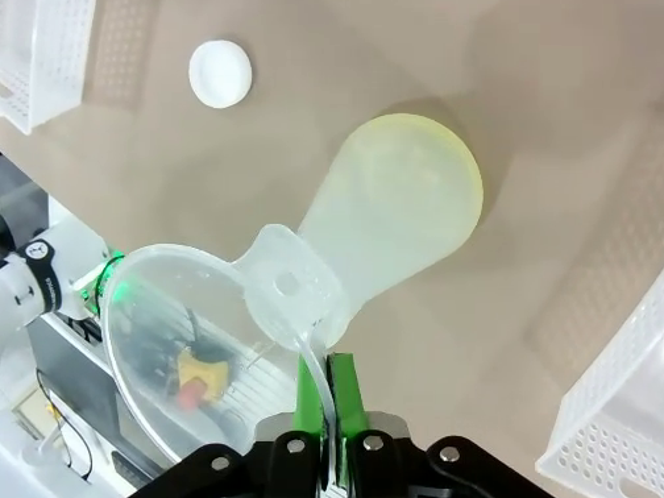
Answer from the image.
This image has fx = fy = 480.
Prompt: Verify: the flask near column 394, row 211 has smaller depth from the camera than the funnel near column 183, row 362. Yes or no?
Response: No

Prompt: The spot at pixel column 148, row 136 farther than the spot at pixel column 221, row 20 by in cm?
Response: 8.6 centimetres

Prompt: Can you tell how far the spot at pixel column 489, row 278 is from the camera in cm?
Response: 33.1 centimetres

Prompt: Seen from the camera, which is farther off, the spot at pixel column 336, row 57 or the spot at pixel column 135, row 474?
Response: The spot at pixel column 135, row 474

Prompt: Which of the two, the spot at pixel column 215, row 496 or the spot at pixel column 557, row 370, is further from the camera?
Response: The spot at pixel column 557, row 370

